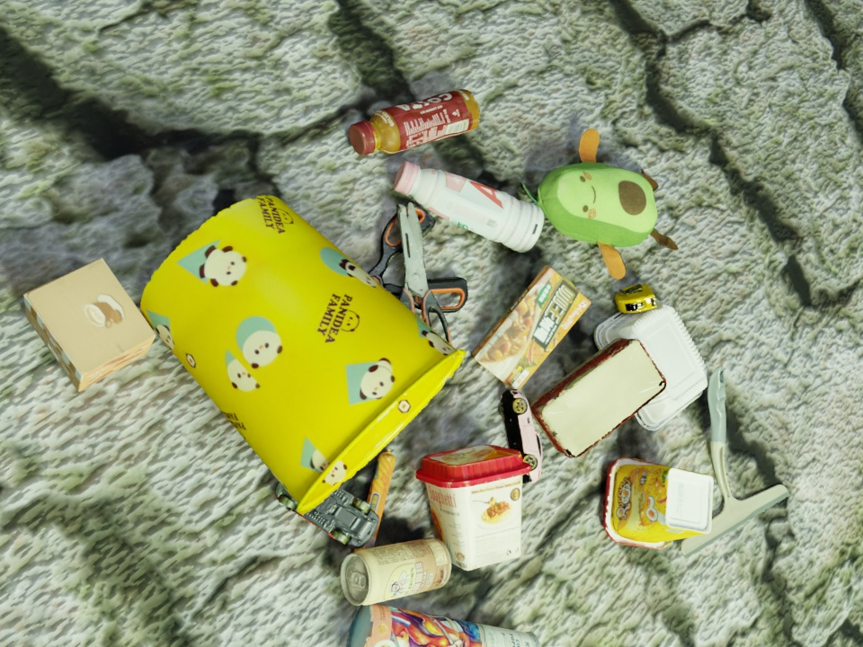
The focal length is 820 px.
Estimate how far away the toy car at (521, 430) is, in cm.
105.1
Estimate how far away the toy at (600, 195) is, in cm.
118.0
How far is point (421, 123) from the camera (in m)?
1.040
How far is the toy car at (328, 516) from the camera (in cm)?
91.6
